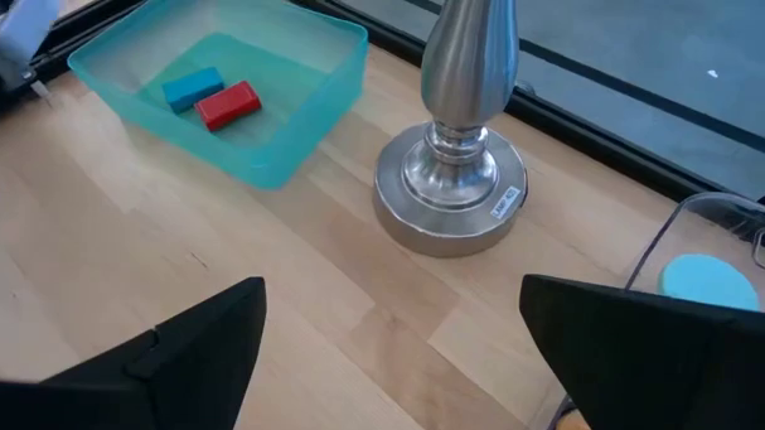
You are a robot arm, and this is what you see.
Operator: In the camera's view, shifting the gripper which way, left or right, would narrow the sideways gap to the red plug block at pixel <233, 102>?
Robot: left
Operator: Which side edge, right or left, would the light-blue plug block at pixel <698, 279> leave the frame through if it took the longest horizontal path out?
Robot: left
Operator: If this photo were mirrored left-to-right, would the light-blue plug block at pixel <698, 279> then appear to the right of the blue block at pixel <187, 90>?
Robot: no
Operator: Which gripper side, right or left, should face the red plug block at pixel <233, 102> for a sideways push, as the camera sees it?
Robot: left
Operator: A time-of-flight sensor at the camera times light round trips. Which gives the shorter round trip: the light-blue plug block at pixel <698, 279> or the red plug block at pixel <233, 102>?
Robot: the light-blue plug block
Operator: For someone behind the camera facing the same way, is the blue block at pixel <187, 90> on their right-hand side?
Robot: no
